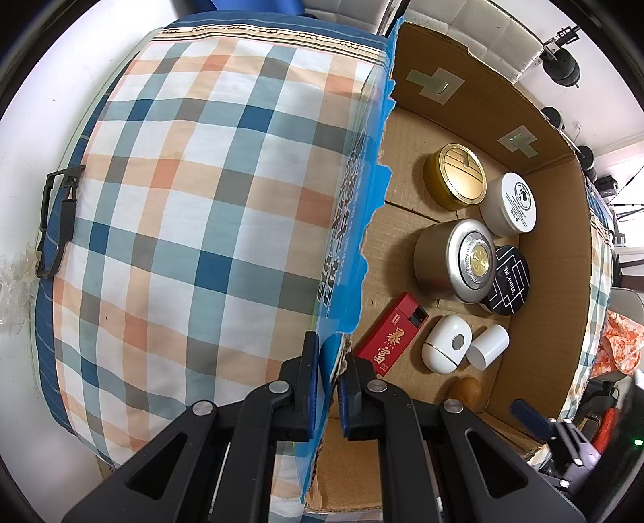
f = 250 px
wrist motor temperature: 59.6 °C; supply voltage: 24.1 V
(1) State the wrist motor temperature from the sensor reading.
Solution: 59.6 °C
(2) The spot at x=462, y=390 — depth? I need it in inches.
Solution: 7.9 inches
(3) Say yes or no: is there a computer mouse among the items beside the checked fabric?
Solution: Yes, a white one.
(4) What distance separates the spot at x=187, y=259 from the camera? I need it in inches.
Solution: 7.5 inches
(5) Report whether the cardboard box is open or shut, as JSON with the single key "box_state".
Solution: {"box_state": "open"}
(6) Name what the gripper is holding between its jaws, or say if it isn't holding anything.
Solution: It isn't holding anything.
